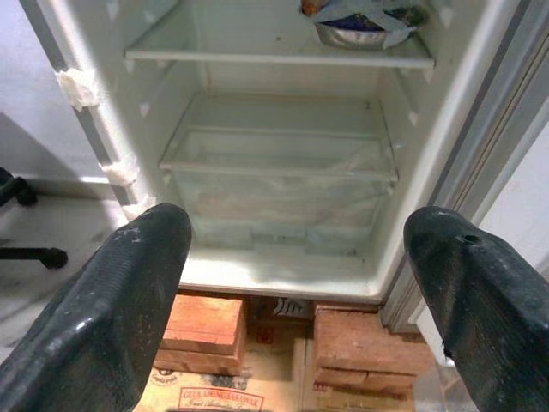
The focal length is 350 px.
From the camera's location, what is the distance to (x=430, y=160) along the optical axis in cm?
41.8

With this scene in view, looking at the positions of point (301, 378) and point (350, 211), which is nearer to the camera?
point (350, 211)

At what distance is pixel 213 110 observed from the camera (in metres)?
0.684

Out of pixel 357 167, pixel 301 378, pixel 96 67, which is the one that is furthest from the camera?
pixel 301 378

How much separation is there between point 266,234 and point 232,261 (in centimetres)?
8.9

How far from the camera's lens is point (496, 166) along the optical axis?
1.144 feet

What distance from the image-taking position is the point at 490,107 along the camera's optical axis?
1.060 feet

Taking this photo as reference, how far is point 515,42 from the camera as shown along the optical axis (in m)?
0.286

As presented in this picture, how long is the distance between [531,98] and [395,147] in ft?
0.833

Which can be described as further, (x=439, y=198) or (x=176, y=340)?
(x=176, y=340)

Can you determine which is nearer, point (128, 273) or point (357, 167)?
point (128, 273)

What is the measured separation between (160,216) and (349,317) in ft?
2.088

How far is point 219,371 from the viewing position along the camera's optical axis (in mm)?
743

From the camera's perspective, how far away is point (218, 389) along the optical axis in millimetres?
741

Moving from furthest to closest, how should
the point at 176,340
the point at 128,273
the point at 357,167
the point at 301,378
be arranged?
the point at 301,378
the point at 176,340
the point at 357,167
the point at 128,273

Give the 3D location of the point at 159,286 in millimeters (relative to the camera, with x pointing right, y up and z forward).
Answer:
(-26, -19, 76)

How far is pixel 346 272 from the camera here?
0.670 metres

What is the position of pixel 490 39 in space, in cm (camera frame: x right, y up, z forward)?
(18.9, 14.5, 30.6)

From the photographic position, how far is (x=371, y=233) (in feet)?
2.122

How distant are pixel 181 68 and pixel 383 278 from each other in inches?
20.19

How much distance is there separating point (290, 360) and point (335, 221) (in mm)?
366

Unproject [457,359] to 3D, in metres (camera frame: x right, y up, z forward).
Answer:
(0.040, -0.035, 0.075)

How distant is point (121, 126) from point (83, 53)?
96mm
